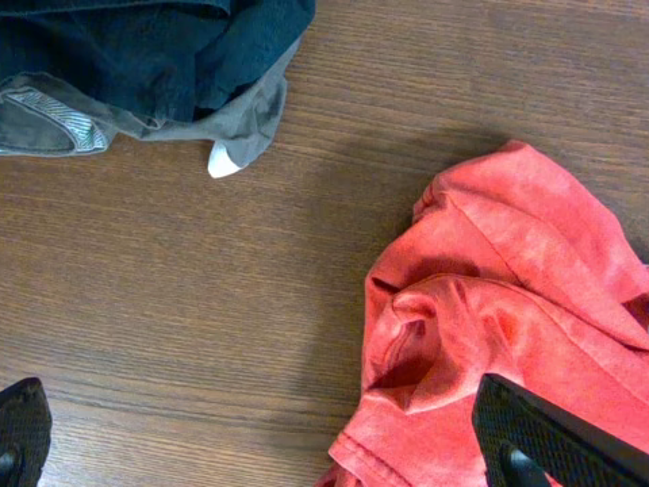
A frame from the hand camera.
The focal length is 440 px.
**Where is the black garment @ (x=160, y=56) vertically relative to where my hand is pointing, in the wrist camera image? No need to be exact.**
Up: 63 millimetres

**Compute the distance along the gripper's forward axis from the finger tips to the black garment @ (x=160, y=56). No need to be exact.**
120 millimetres

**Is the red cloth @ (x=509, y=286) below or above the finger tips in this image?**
Above

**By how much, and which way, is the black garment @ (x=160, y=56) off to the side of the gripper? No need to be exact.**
Left: 41 millimetres

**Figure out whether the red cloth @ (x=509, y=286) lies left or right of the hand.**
Right

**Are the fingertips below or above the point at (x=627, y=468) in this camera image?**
Above

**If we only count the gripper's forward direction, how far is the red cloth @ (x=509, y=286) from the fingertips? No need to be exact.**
107 millimetres

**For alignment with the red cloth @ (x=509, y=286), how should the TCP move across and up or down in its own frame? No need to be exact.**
Right: 117 millimetres and down: 37 millimetres

